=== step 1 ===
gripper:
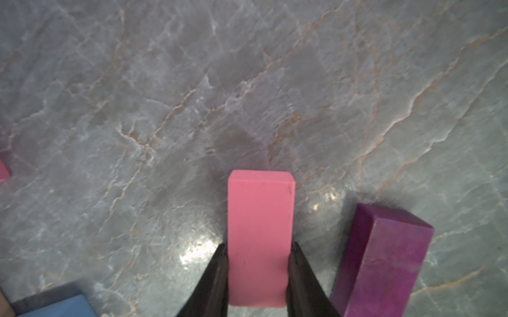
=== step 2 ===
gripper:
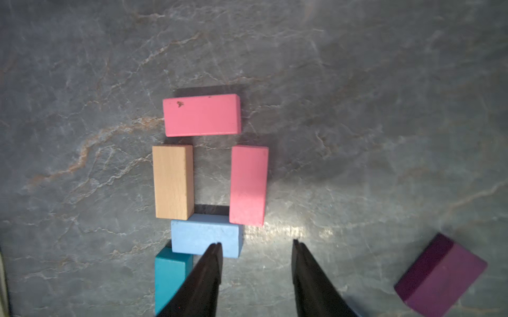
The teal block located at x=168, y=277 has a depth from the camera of 16.2 cm.
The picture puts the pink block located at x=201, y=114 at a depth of 14.1 cm.
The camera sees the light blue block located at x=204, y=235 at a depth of 15.3 cm.
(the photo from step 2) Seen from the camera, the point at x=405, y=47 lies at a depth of 13.2 cm.
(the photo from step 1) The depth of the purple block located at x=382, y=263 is 8.3 cm.
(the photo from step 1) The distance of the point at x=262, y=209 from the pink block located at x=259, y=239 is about 1.3 cm.
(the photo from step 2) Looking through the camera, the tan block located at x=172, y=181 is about 15.1 cm away.
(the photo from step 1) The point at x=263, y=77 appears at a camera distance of 8.2 cm.
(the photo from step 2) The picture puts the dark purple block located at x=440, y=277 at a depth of 13.5 cm.
